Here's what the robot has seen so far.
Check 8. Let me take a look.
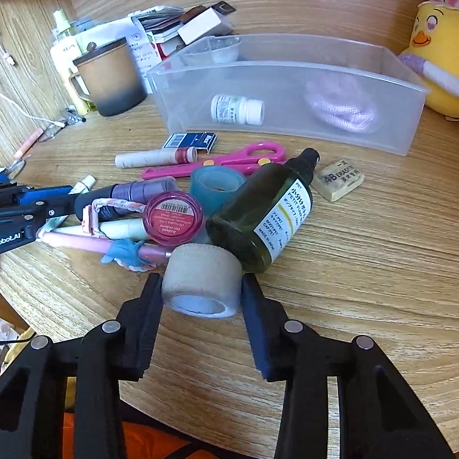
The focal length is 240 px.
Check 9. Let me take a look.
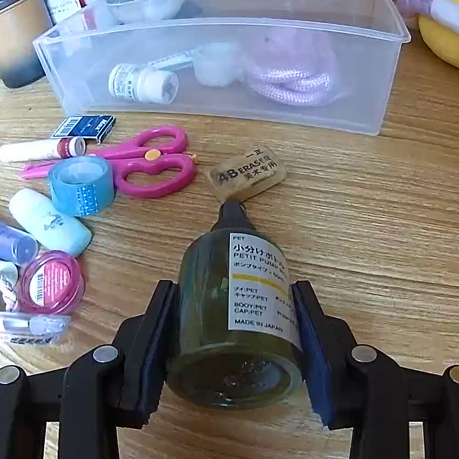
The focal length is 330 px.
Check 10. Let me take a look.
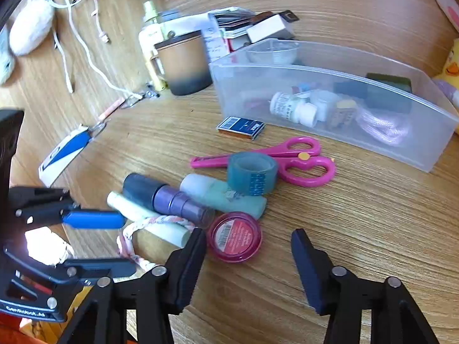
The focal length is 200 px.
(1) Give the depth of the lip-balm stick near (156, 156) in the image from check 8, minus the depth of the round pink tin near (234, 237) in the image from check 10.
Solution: 9.4cm
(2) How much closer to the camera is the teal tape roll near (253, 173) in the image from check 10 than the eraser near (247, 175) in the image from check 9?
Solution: 4.2cm
